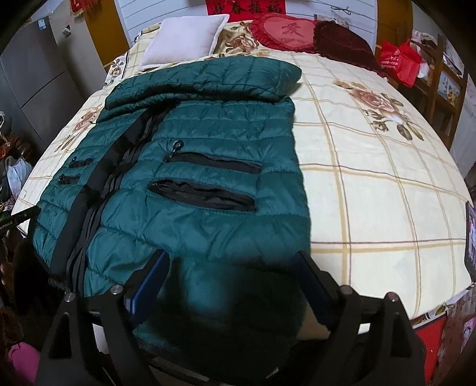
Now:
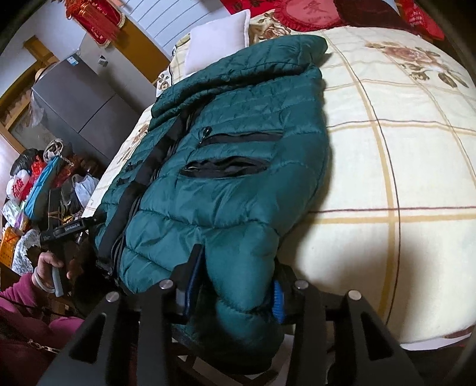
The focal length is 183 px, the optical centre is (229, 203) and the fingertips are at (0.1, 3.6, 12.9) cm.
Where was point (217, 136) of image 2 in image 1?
[193, 155]
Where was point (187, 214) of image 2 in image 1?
[169, 243]
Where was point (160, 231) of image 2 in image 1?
[133, 255]
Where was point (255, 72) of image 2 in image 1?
[231, 90]
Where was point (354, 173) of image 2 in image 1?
[317, 212]
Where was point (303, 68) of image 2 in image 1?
[279, 98]
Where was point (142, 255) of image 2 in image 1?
[114, 281]
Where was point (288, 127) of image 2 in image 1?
[267, 161]
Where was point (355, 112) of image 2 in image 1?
[321, 155]
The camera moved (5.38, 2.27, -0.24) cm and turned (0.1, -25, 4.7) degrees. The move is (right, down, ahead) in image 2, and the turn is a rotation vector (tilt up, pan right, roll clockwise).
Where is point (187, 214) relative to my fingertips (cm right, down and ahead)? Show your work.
Match in image 1: (169, 243)
Lens distortion: small
With the camera's turn undone = (169, 243) rotated by (-0.1, 25, -4.7) degrees = (254, 243)
Parallax in x = 254 − 187 = 67 px
Pixels from centre = 254 − 229 = 25 px
Depth = (focal length × move right − pixels from centre × move ahead) ÷ parallax = (183 × 5.38 − 25 × (-0.24)) ÷ 67 = (984.54 − (-6)) ÷ 67 = 990.54 ÷ 67 = 14.8 cm
Right of the camera ≈ -3.5 cm
Down from the camera ≈ 1.0 cm
From the fingertips = (right, down, depth) − fingertips = (-3.5, 1.0, 14.8) − (0.1, 3.6, 12.9) = (-3.6, -2.6, 1.9) cm
Would the fingertips close on that exact spot? no
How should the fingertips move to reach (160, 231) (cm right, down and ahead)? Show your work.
Match in image 1: (133, 255)
Lens distortion: too large to triangulate
Depth by eye ≈ 16.0 cm
Right of the camera ≈ -6.4 cm
Down from the camera ≈ 2.6 cm
From the fingertips = (right, down, depth) − fingertips = (-6.4, 2.6, 16.0) − (0.1, 3.6, 12.9) = (-6.5, -1.0, 3.1) cm
Would the fingertips close on that exact spot? no
